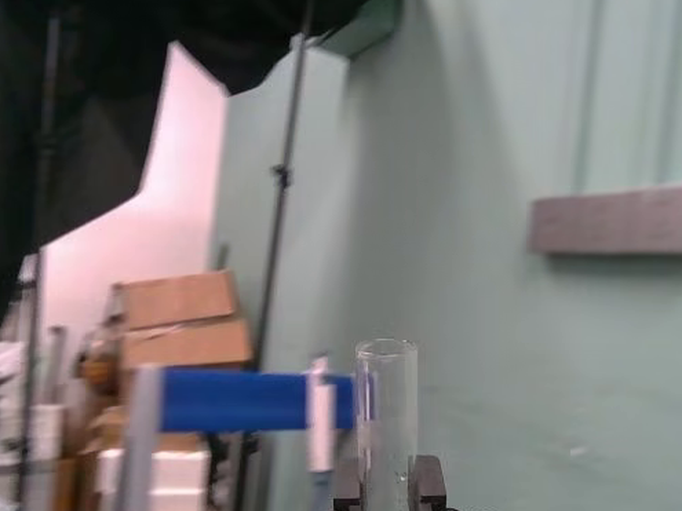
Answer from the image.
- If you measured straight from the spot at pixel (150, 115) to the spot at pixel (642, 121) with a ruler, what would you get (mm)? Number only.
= 997
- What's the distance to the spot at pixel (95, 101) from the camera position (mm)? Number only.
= 1182
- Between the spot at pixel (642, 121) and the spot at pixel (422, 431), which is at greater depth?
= spot at pixel (422, 431)
